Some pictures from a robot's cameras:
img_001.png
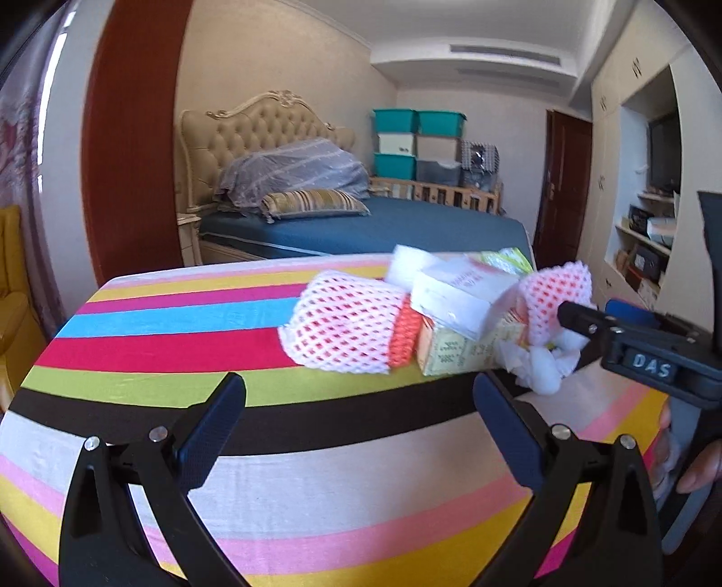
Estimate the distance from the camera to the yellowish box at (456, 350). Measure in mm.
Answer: approx. 221 millimetres
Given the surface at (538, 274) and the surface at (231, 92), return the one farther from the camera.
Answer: the surface at (231, 92)
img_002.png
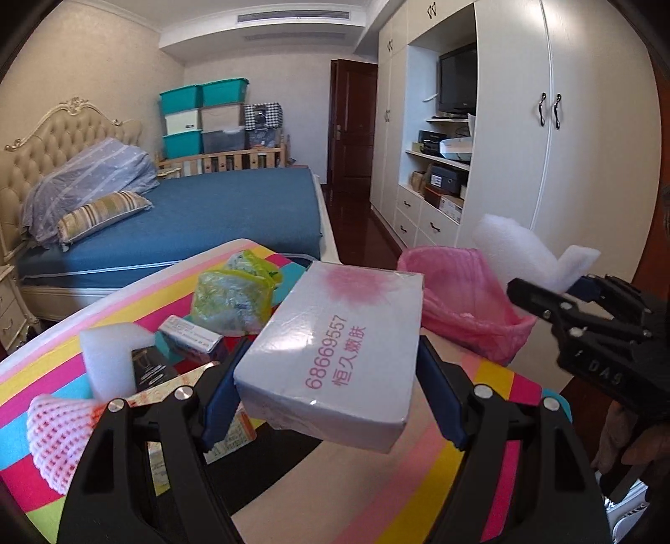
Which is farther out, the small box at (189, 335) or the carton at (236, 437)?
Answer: the small box
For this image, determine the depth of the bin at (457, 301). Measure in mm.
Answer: approx. 456 millimetres
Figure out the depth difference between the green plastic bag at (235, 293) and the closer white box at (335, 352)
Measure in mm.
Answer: approx. 150 millimetres
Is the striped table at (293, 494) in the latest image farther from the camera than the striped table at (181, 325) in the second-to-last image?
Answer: no
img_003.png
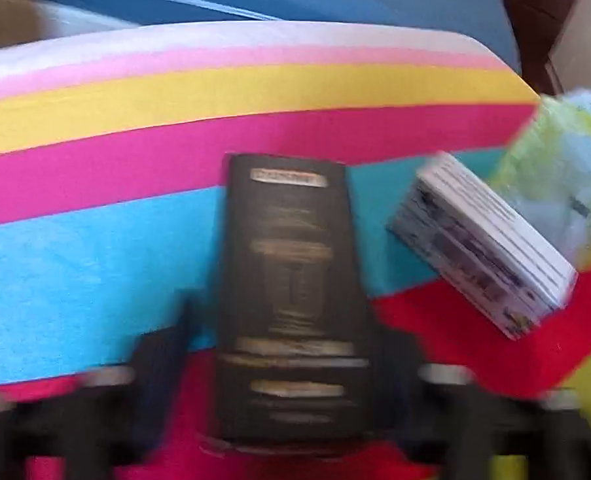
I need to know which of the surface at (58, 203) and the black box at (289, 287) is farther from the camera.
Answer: the surface at (58, 203)
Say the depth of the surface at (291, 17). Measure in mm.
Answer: approx. 665 millimetres
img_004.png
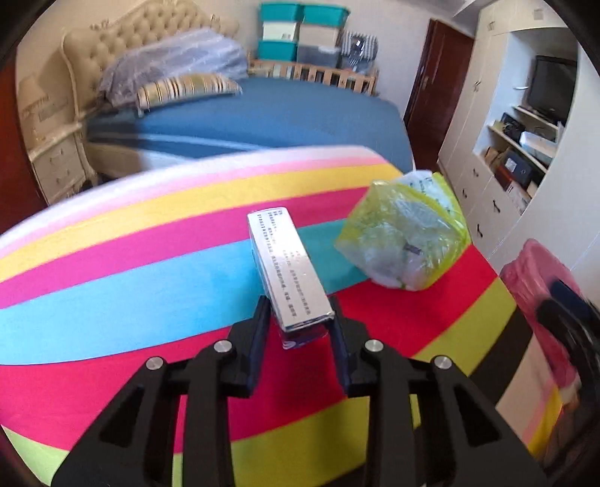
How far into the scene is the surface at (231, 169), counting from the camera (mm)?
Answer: approx. 253 millimetres
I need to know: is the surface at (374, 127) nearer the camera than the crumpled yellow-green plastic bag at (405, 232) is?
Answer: no
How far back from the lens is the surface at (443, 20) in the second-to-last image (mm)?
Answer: approx. 703 millimetres
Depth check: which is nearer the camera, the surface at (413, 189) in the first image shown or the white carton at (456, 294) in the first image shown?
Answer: the white carton at (456, 294) in the first image shown
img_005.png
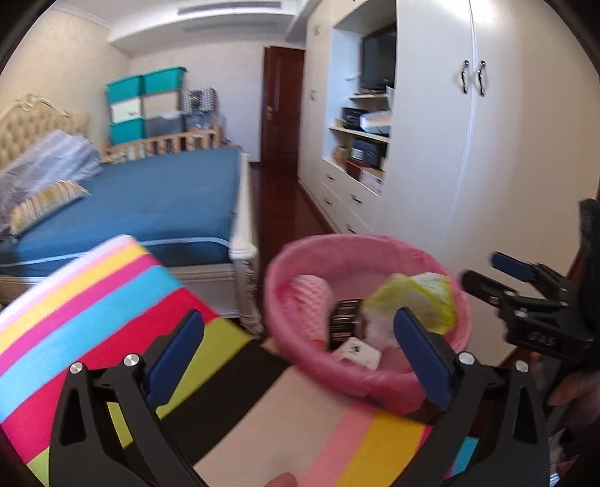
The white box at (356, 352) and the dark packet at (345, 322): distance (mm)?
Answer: approx. 42 millimetres
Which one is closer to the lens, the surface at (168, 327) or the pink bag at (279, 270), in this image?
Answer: the surface at (168, 327)
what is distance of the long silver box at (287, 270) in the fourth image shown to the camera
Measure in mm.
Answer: approx. 111 millimetres
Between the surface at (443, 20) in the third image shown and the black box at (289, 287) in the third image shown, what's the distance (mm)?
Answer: approx. 819 millimetres
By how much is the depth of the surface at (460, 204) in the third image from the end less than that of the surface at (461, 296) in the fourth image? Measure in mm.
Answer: 37 millimetres
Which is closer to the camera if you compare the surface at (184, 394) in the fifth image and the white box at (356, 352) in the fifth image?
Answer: the surface at (184, 394) in the fifth image
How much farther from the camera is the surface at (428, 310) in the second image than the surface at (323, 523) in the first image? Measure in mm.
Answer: 163 millimetres
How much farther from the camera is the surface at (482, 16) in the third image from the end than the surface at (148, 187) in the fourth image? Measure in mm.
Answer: 601 millimetres
